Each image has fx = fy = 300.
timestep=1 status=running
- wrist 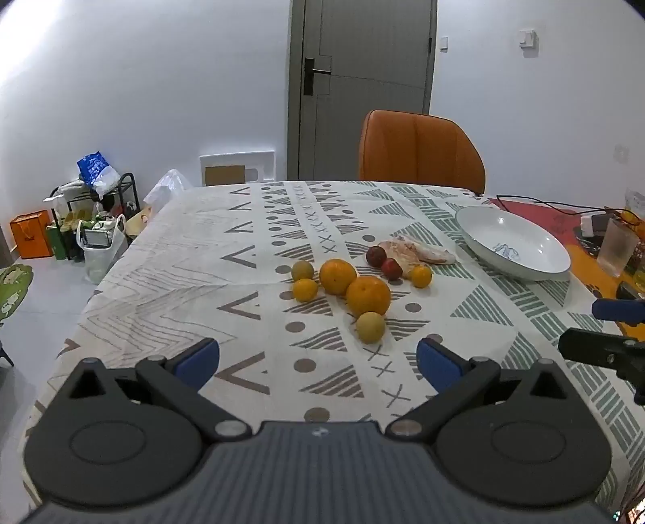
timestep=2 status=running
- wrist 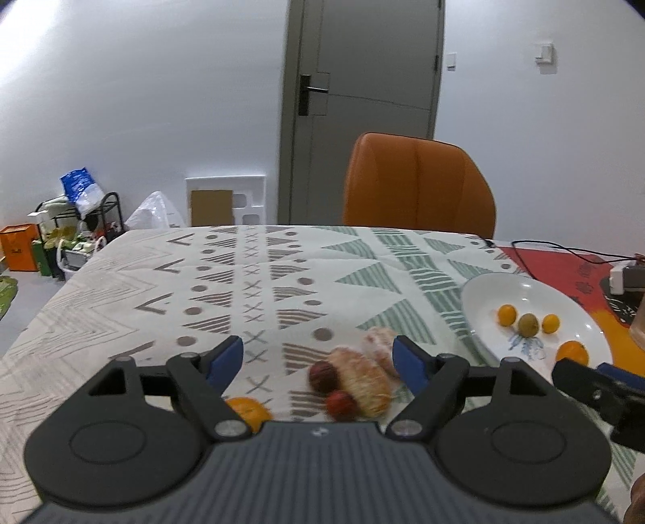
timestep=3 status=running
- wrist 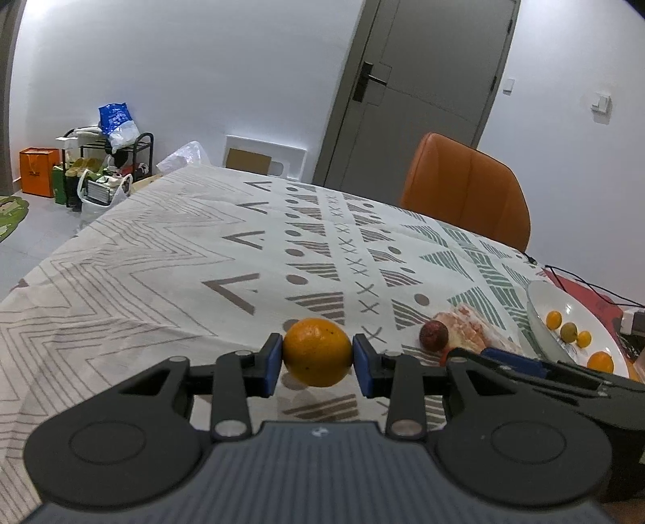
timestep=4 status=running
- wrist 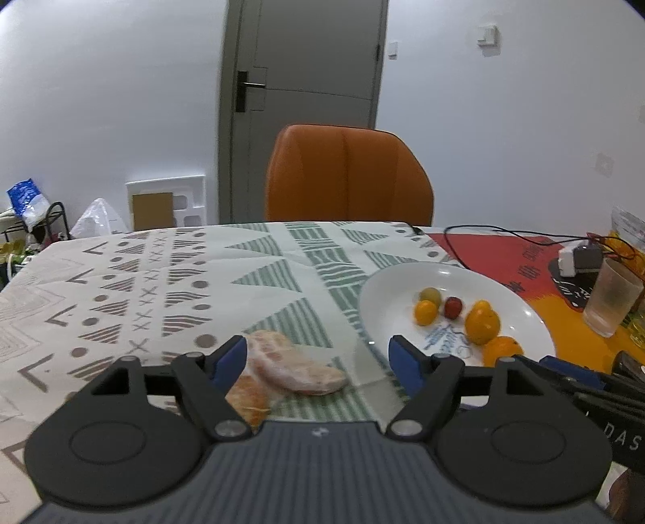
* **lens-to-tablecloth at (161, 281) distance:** 31.5 cm
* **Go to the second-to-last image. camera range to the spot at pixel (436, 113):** 146.6 cm
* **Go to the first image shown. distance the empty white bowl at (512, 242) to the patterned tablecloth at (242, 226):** 45.2 cm
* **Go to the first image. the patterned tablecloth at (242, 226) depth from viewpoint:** 44.0 cm
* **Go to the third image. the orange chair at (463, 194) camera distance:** 77.8 cm
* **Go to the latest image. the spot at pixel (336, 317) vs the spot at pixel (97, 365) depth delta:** 10.2 cm
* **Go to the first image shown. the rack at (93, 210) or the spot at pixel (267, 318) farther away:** the rack at (93, 210)
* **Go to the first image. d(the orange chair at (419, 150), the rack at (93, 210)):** 189.8 cm
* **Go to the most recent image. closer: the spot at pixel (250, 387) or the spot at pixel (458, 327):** the spot at pixel (250, 387)
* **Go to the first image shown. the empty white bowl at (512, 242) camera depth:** 44.2 cm
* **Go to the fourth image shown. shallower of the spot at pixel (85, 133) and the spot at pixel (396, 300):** the spot at pixel (396, 300)
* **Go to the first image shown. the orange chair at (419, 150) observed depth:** 90.4 cm
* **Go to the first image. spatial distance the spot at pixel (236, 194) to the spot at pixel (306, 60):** 137.0 cm
